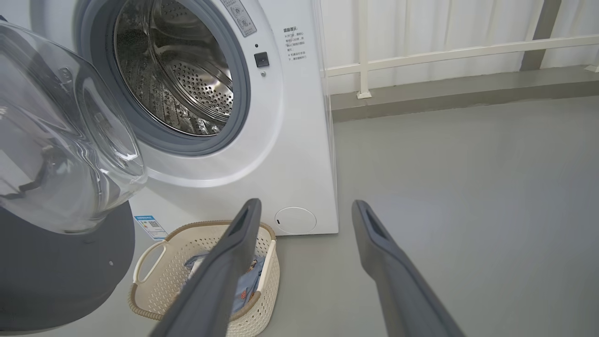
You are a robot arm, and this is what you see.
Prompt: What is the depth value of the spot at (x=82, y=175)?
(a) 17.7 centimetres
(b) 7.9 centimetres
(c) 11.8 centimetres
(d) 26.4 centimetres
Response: (d) 26.4 centimetres

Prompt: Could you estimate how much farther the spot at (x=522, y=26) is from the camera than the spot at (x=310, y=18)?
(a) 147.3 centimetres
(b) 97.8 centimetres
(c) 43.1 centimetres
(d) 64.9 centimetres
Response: (d) 64.9 centimetres

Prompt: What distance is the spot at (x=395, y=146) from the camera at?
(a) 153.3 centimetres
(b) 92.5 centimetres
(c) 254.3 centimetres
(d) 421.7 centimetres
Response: (b) 92.5 centimetres

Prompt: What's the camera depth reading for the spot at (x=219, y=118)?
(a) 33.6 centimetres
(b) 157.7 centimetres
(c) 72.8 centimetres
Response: (c) 72.8 centimetres

